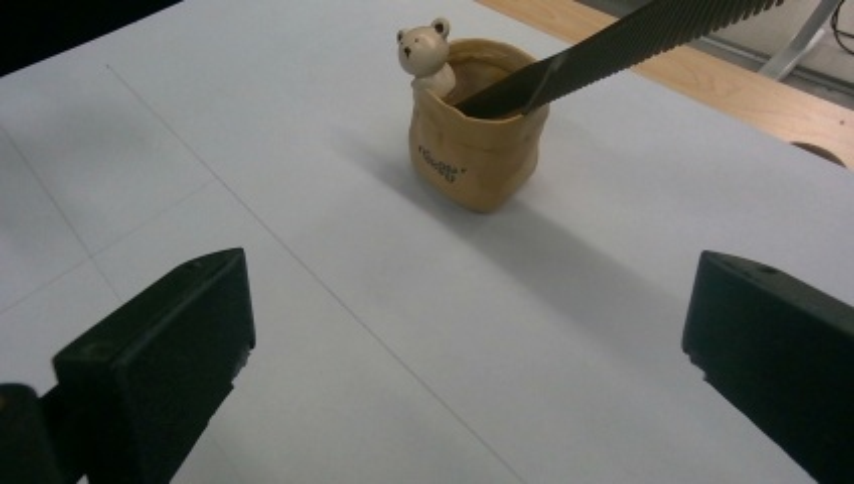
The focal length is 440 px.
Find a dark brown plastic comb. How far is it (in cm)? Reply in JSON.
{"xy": [665, 25], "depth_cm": 15.3}
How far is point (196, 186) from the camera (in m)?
0.31
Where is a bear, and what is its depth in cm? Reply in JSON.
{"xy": [421, 41], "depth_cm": 22.3}
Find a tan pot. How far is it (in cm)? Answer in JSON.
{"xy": [472, 156], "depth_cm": 24.2}
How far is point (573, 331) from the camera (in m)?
0.24
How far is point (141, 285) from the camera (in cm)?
26.6
